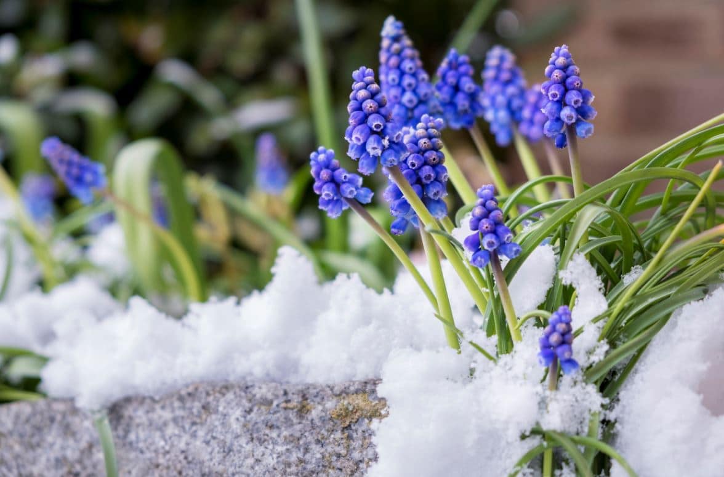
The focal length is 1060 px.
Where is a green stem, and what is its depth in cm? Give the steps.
Pixel: (439, 238)
Edges: (391, 167), (485, 308)
Size in the image = √((485 − 391)² + (308 − 167)²) = 169 px
Physical size ≈ 5.5 cm
Depth = focal length × physical size ÷ size in the image = 1060 × 5.5 ÷ 169 = 34.5 cm
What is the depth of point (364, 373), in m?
0.362
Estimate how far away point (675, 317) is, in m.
0.331
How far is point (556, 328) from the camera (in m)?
0.303
